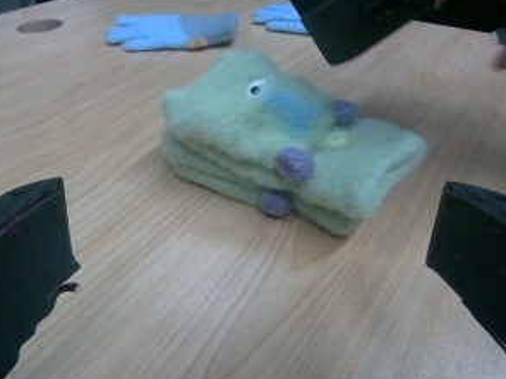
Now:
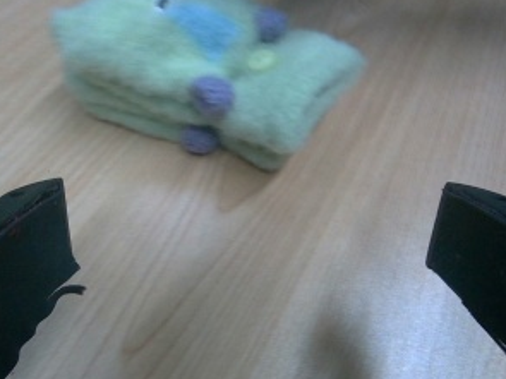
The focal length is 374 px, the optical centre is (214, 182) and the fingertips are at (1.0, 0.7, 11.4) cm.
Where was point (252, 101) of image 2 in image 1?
[330, 172]
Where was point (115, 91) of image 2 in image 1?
[209, 156]
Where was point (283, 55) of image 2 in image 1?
[356, 137]
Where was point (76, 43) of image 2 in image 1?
[184, 114]
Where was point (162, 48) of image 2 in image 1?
[254, 124]
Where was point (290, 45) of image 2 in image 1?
[362, 129]
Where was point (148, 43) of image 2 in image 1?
[243, 119]
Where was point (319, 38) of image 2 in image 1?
[388, 125]
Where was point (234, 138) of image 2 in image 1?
[310, 202]
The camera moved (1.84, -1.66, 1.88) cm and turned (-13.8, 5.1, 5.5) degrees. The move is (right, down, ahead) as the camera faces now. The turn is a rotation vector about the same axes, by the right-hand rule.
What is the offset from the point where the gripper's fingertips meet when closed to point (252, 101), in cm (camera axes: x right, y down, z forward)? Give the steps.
Match in image 1: (330, 172)
Lens distortion: small
With the camera's turn undone = (330, 172) rotated by (13.8, -5.1, -5.5) degrees = (292, 71)
Shift in x = 292 - 252 = 40 px
Pixels from centre = 292 - 214 = 78 px
Depth = (focal length * move right - pixels from centre * move ahead) / shift = (374 * 1.84 - 78 * 1.88) / 40 = (688.16 - 146.64) / 40 = 541.52 / 40 = 13.5 cm
Right of the camera = (x - centre x) * depth / focal length = (252 - 214) * 13.5 / 374 = 1.4 cm
Down from the camera = (y - centre y) * depth / focal length = (101 - 182) * 13.5 / 374 = -2.9 cm
Offset = (right, down, depth) - fingertips = (1.4, -2.9, 13.5) - (1.0, 0.7, 11.4) = (0.4, -3.6, 2.1) cm
Would the fingertips close on that exact spot? no
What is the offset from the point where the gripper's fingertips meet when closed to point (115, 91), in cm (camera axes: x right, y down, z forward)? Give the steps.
Match in image 1: (209, 156)
Lens distortion: small
With the camera's turn undone = (209, 156) rotated by (13.8, -5.1, -5.5) degrees = (167, 64)
Shift in x = 167 - 115 = 52 px
Pixels from centre = 167 - 214 = -47 px
Depth = (focal length * move right - pixels from centre * move ahead) / shift = (374 * 1.84 - (-47) * 1.88) / 52 = (688.16 - (-88.36)) / 52 = 776.52 / 52 = 14.9 cm
Right of the camera = (x - centre x) * depth / focal length = (115 - 214) * 14.9 / 374 = -3.9 cm
Down from the camera = (y - centre y) * depth / focal length = (91 - 182) * 14.9 / 374 = -3.6 cm
Offset = (right, down, depth) - fingertips = (-3.9, -3.6, 14.9) - (1.0, 0.7, 11.4) = (-4.9, -4.3, 3.5) cm
Would the fingertips close on that exact spot? no
